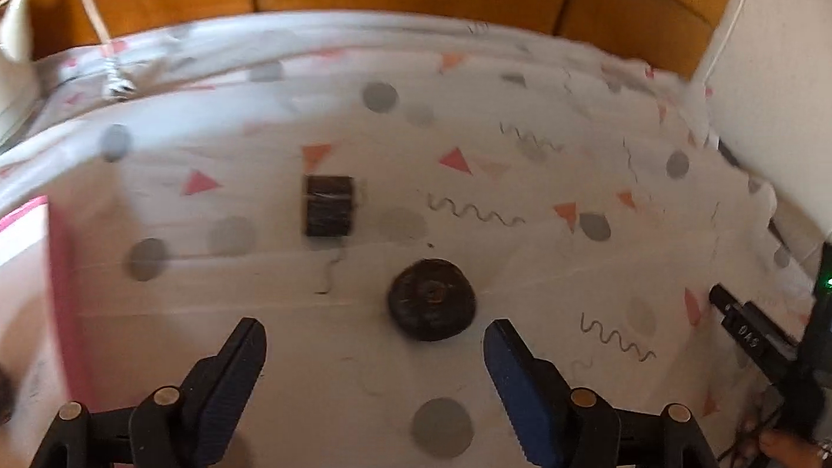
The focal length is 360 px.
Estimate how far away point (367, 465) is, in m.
0.134
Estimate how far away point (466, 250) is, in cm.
21.3
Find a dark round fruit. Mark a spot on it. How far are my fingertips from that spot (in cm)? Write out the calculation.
Where the fingertips would meet: pixel (373, 319), depth ≈ 13.1 cm
Dark round fruit: pixel (431, 300), depth ≈ 16.8 cm
Ahead = object depth − fingertip depth = 16.8 − 13.1 = 3.7 cm
Right of the fingertips ≈ 2.8 cm
Down from the fingertips ≈ 0.1 cm
Distance = √(ahead² + right² + down²) = √(3.7² + 2.8² + 0.1²) = 4.6 cm
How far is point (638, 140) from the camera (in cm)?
27.4
